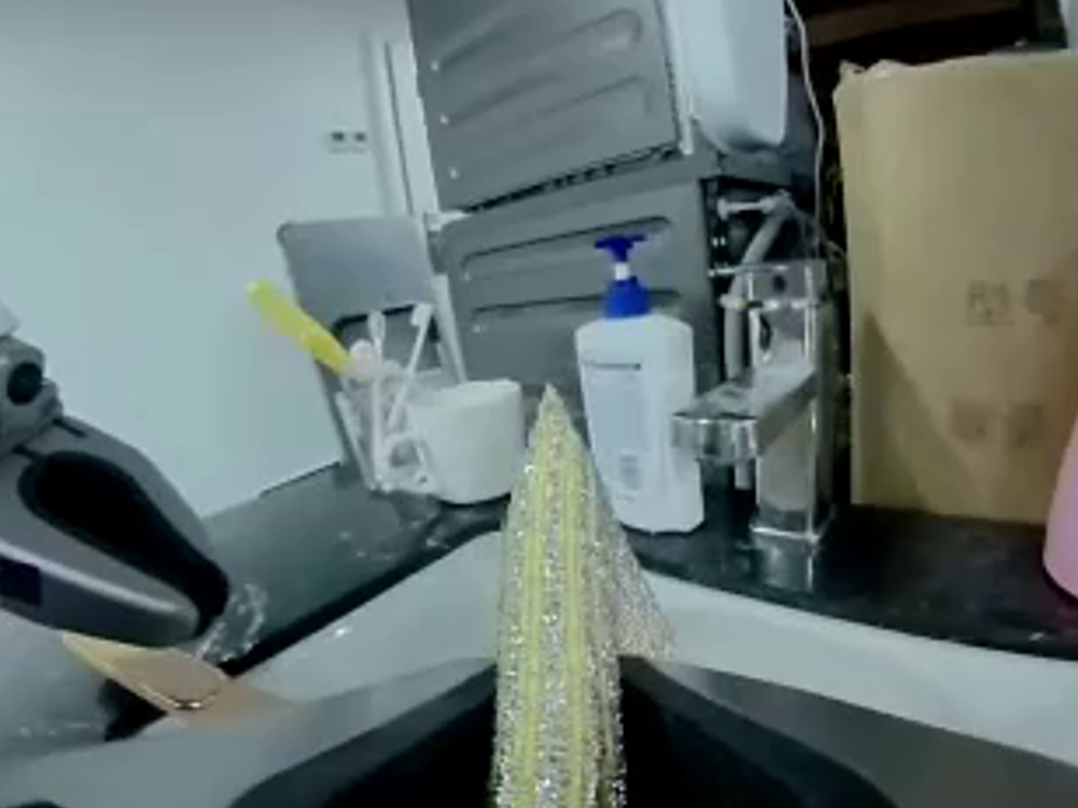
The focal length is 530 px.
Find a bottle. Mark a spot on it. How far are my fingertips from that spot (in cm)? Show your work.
Where the fingertips would meet: pixel (556, 638), depth ≈ 10.7 cm
Bottle: pixel (638, 358), depth ≈ 32.5 cm
Forward = object depth − fingertip depth = 32.5 − 10.7 = 21.8 cm
Right of the fingertips ≈ 3.8 cm
Down from the fingertips ≈ -7.3 cm
Distance = √(forward² + right² + down²) = √(21.8² + 3.8² + (-7.3)²) = 23.3 cm
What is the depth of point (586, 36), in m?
0.63
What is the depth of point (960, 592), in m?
0.24
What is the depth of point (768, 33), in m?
0.71
